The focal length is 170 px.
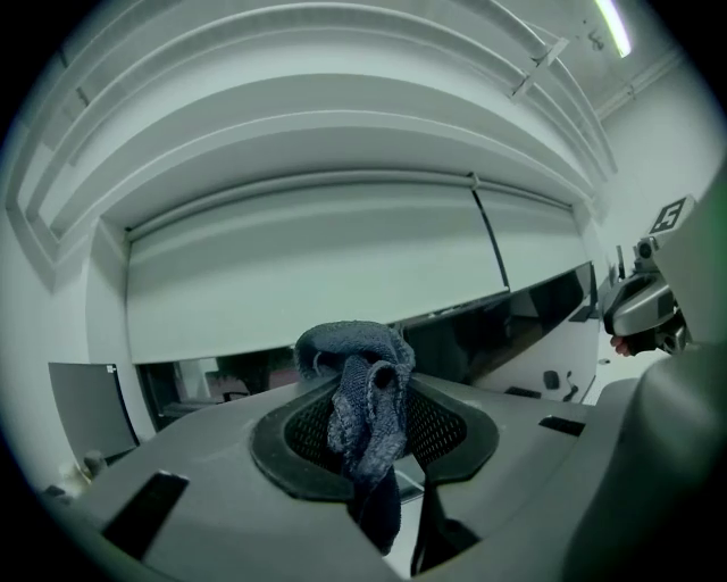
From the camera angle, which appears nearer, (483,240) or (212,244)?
(212,244)

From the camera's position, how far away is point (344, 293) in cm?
56.4

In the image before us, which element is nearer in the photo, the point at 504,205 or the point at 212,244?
the point at 212,244

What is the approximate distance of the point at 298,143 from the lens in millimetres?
447

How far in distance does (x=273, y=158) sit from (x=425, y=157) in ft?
1.996

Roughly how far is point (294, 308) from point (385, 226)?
17.35 inches

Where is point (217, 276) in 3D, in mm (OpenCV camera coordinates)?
(-529, -48, 492)

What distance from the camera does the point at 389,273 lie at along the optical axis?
1.975 feet

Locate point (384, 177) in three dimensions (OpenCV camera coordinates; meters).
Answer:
(0.072, -0.476, 0.647)

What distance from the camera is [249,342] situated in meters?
0.483

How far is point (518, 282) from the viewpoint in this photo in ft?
2.378

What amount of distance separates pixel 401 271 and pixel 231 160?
2.394 ft

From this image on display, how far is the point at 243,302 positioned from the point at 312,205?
0.429 meters

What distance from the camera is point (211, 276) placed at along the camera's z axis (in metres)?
0.487

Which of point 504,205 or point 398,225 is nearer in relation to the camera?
point 398,225

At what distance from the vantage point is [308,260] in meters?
0.559

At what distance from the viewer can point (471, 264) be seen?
0.679 meters
